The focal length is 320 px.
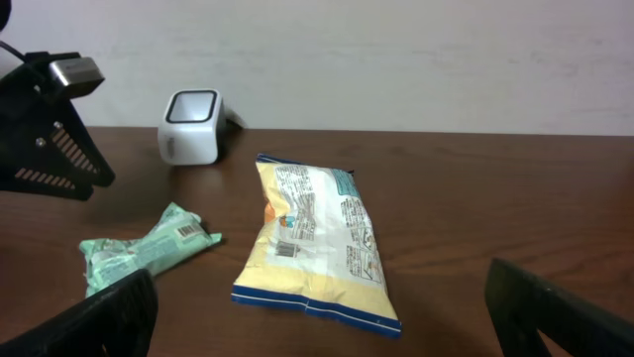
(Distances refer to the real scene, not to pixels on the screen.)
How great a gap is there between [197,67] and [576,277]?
1.983ft

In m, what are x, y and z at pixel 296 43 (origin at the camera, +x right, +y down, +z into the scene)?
(-0.029, -0.224, 0.537)

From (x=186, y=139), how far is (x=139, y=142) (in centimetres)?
16.4

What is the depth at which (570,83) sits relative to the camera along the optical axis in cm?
53.4

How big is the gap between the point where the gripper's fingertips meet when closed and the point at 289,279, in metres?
0.152

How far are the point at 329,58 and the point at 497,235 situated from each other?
37.3cm

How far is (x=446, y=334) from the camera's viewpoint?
25.4cm

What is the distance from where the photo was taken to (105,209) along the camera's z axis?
0.407m

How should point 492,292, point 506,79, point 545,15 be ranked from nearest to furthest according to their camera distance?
point 492,292 → point 545,15 → point 506,79

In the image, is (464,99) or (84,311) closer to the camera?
(84,311)

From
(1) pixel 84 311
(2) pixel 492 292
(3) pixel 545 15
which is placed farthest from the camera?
(3) pixel 545 15

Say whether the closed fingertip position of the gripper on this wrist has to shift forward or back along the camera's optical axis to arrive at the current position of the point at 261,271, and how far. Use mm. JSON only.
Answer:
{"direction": "forward", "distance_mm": 148}

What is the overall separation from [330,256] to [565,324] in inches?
8.08

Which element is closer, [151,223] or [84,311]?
[84,311]

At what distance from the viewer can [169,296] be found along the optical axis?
292mm

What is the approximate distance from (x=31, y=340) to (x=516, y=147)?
62.4 cm

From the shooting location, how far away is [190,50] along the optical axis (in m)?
0.557

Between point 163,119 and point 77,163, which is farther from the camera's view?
point 163,119

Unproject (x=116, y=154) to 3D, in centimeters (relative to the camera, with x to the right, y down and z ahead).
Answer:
(-33.6, -3.9, 54.2)

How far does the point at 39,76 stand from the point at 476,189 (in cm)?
48.5

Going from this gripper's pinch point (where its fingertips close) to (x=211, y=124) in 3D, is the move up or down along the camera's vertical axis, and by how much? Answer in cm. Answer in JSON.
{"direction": "up", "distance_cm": 11.3}

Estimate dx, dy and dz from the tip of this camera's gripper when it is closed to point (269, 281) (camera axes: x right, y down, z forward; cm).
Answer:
(-3.3, 4.2, 14.3)

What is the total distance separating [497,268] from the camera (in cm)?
8.9

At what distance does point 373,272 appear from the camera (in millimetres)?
265

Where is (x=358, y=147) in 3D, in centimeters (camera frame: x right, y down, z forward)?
(7.4, -5.0, 54.3)

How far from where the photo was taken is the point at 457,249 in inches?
13.12

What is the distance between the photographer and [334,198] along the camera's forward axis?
0.340 m
